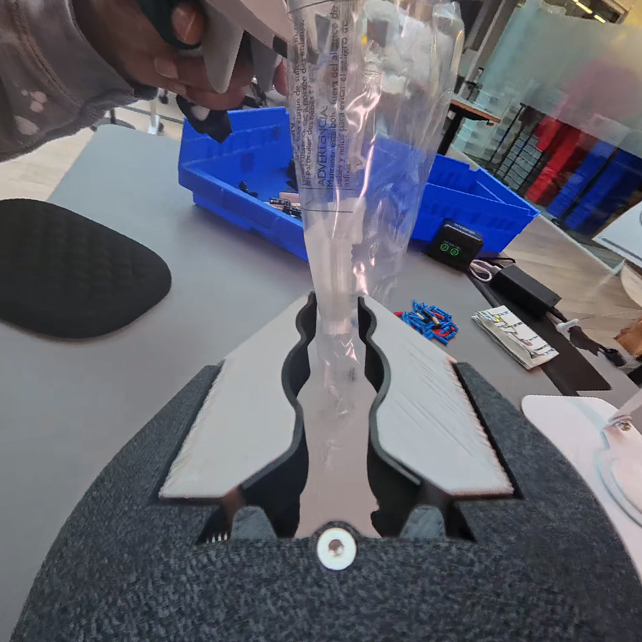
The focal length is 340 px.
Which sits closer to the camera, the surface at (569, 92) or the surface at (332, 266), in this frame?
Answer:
The surface at (332, 266).
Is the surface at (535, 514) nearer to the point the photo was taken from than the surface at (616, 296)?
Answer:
Yes.
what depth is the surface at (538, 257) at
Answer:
2949mm.
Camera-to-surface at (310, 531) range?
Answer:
217mm.
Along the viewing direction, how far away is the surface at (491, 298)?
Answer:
537mm.
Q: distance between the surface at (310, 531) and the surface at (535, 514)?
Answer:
195mm.
